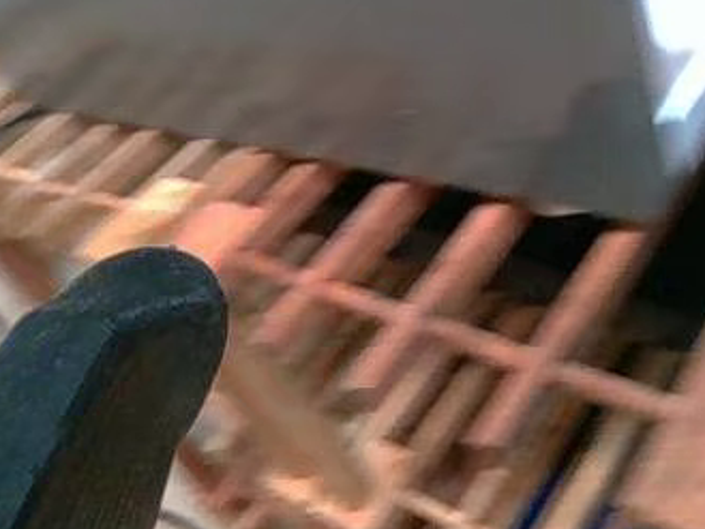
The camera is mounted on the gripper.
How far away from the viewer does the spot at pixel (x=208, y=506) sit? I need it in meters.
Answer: I'd say 0.764 m.
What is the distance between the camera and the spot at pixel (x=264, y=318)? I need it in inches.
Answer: Estimated at 13.4 in.
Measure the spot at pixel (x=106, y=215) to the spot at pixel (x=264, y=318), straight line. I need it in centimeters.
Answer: 12.7 cm
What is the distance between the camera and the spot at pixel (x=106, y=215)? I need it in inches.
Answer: Looks like 16.7 in.
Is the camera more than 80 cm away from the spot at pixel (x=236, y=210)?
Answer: nope
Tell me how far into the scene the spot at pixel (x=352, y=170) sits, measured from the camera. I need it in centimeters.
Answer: Estimated at 36.2 cm.
